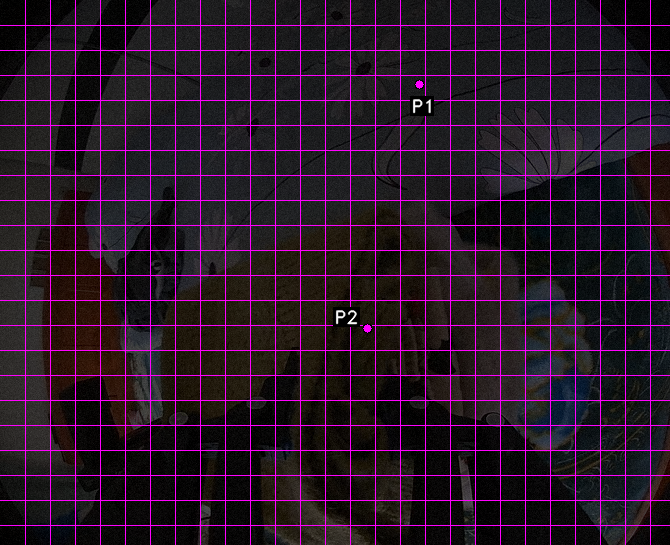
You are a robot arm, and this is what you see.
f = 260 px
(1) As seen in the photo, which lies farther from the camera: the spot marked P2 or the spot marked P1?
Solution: spot marked P1
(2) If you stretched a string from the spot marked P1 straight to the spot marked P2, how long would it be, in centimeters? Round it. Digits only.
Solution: 26
